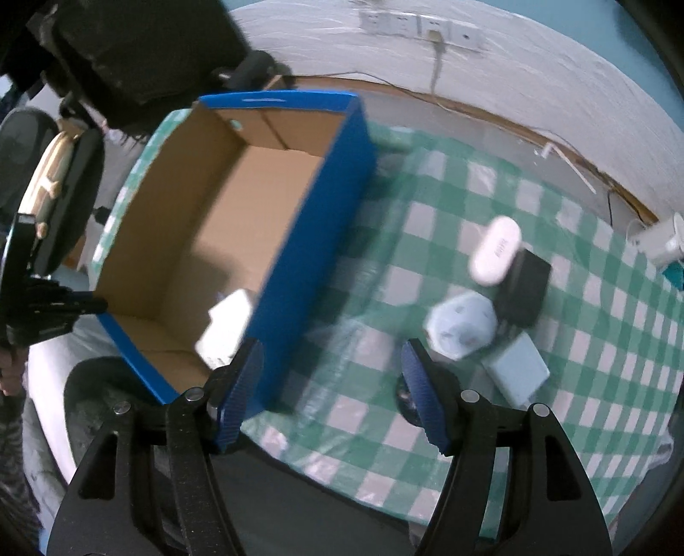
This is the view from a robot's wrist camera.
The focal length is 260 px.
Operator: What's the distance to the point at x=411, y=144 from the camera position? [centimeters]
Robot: 27.4 centimeters
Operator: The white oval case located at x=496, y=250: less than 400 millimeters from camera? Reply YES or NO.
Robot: YES
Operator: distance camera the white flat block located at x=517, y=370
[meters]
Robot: 0.191 meters
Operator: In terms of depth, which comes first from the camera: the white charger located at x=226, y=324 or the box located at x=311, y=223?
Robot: The box
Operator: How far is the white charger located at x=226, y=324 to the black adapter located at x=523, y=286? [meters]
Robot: 0.281 meters
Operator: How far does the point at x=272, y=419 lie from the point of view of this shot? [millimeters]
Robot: 253 millimeters
